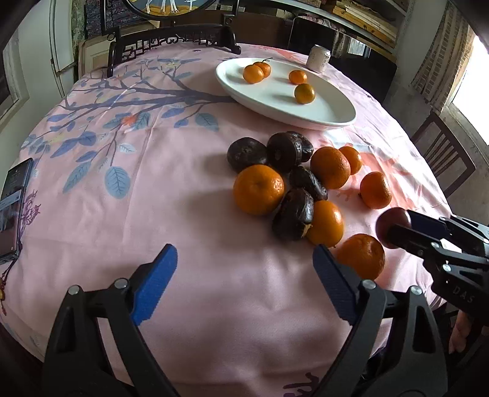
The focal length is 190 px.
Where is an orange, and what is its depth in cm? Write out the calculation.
Pixel: (259, 189)
Opposite edges: (246, 213), (269, 167)
Span in the image = sqrt((269 - 246)^2 + (213 - 167)^2) = 51 px
True span: about 4.0 cm
Distance = focal length * true span / span in the image = 190 * 4.0 / 51 = 14.9 cm
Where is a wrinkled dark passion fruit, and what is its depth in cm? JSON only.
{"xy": [291, 223], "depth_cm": 13.1}
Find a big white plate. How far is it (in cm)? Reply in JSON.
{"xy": [270, 97], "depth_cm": 27.9}
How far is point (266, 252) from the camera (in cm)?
14.2
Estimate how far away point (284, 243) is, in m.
0.15
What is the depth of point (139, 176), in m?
0.16
